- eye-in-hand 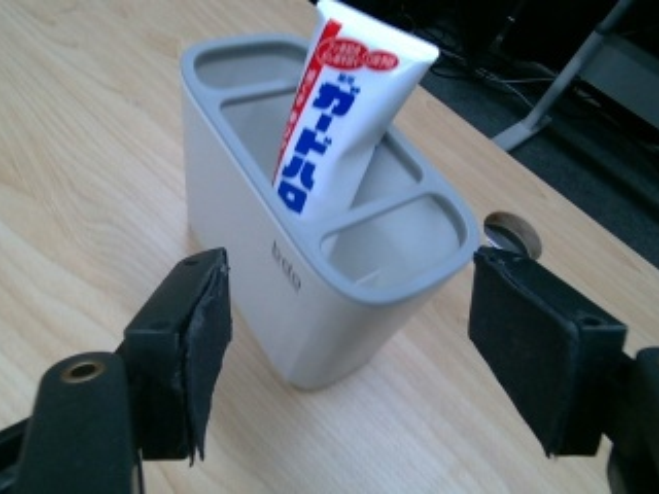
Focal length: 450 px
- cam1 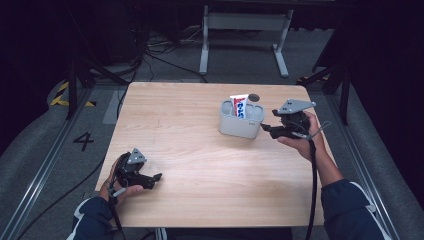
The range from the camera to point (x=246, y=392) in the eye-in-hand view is 234 millimetres.
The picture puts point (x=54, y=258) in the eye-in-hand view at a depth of 247 millimetres.
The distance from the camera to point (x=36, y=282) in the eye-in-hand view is 237 millimetres.
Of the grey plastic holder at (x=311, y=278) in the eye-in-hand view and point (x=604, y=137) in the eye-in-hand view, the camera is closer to the grey plastic holder at (x=311, y=278) in the eye-in-hand view.
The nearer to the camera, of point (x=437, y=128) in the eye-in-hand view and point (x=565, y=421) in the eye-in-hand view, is point (x=565, y=421) in the eye-in-hand view.
